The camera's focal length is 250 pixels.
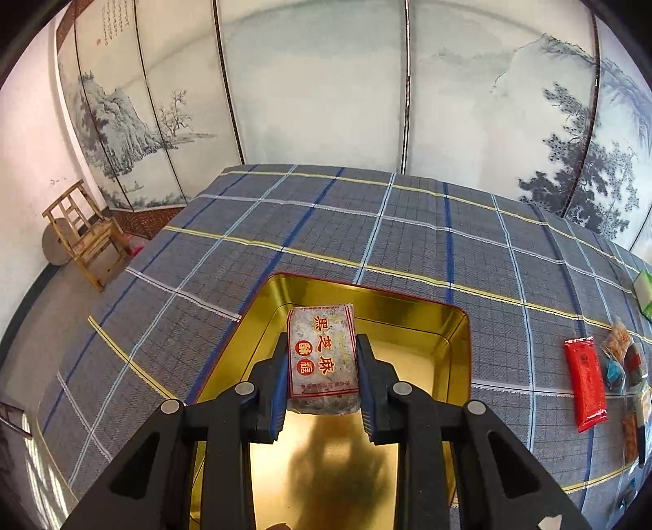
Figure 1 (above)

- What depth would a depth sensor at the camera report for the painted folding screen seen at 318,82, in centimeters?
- From the lens, the painted folding screen seen at 318,82 is about 48.0cm away.
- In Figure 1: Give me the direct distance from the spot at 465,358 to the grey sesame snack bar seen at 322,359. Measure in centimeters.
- As the crow flies, the spot at 465,358 to the grey sesame snack bar seen at 322,359 is 11.9cm.
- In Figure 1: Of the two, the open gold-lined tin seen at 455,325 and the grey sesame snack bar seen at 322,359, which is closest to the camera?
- Comparing the open gold-lined tin seen at 455,325 with the grey sesame snack bar seen at 322,359, the nearer to the camera is the grey sesame snack bar.
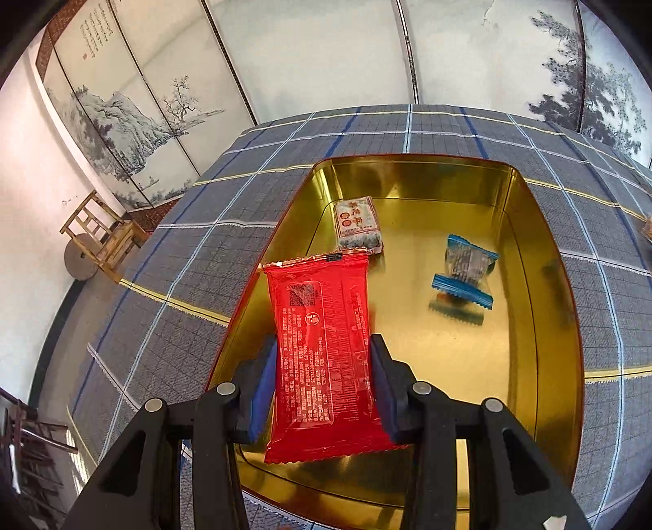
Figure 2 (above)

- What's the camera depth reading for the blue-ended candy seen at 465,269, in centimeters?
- Relative to the camera, the blue-ended candy seen at 465,269 sits at a depth of 13.7cm.
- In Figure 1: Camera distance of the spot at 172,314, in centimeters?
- Along the camera's viewing axis, the spot at 172,314 is 25.5cm out.
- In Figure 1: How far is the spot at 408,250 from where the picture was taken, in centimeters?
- The spot at 408,250 sits 30.4cm from the camera.
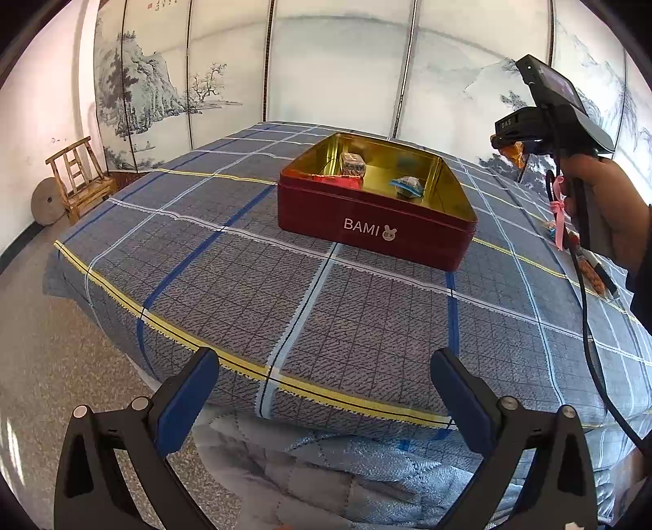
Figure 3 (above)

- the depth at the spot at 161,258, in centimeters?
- The spot at 161,258 lies at roughly 18.1cm from the camera.
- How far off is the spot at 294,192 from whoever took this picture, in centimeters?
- The spot at 294,192 is at a depth of 19.7cm.
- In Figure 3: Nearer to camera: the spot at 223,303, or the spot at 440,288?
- Comparing how far the spot at 223,303 and the spot at 440,288 are from the camera, the nearer is the spot at 223,303.
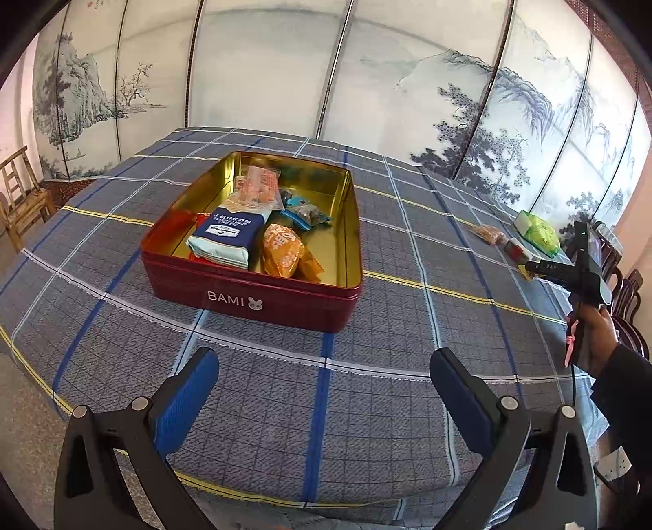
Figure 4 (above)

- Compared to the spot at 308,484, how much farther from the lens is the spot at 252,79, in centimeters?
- The difference in camera distance, the spot at 252,79 minus the spot at 308,484, is 48.3cm.
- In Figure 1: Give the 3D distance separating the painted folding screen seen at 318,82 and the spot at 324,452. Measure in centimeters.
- Measured point to point, the painted folding screen seen at 318,82 and the spot at 324,452 are 69.2cm apart.
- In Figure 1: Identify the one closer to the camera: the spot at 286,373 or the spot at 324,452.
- The nearer to the camera, of the spot at 286,373 and the spot at 324,452, is the spot at 286,373.
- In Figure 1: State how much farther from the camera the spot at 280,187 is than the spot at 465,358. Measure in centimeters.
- The difference in camera distance, the spot at 280,187 minus the spot at 465,358, is 28.6cm.
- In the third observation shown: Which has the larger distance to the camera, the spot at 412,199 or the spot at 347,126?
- Comparing the spot at 412,199 with the spot at 347,126, the object at greater depth is the spot at 347,126.
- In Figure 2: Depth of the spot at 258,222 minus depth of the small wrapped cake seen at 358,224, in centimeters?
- With the small wrapped cake seen at 358,224 set to zero depth, the spot at 258,222 sits at 7.9cm.
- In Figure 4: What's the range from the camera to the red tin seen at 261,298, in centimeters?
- As far as I can tell, the red tin seen at 261,298 is 17.3cm from the camera.
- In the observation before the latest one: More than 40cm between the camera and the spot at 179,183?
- No.
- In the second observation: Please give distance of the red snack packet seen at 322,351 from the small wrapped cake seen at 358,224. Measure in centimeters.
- The distance of the red snack packet seen at 322,351 from the small wrapped cake seen at 358,224 is about 10.0cm.
